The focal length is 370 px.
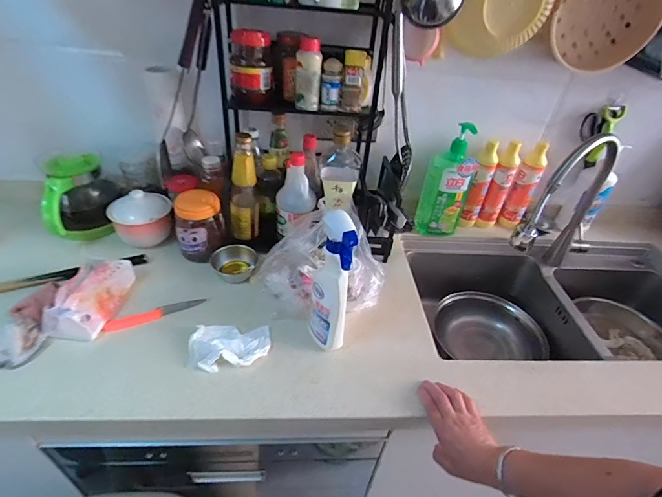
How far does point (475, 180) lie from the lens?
0.927 metres

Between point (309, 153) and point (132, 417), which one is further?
point (309, 153)

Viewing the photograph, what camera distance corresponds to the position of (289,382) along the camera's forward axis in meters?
0.618

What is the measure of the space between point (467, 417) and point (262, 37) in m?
0.741

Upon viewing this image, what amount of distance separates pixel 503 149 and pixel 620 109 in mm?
304

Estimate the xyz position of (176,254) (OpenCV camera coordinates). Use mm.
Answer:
(-351, 13, 851)

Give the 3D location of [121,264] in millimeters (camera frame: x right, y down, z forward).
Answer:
(-410, 31, 731)

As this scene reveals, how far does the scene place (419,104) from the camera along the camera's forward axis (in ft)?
2.731

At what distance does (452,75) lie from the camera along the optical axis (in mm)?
844

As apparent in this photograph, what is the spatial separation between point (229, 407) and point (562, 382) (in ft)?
1.941

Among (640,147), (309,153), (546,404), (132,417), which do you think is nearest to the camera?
(132,417)

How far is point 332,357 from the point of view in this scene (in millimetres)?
671

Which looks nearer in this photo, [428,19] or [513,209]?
[428,19]

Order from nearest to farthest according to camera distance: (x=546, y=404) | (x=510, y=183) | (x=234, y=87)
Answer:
1. (x=546, y=404)
2. (x=234, y=87)
3. (x=510, y=183)

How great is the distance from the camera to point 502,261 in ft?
3.328

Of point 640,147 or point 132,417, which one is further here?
point 640,147

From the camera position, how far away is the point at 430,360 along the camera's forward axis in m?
0.683

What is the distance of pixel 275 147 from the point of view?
2.799 feet

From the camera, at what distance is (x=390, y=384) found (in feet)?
2.130

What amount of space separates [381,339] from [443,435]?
0.206 m

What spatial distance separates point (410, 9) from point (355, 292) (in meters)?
0.561

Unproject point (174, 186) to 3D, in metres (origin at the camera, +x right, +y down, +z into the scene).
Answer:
(-0.335, -0.134, 0.803)

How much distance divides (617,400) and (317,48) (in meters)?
0.832
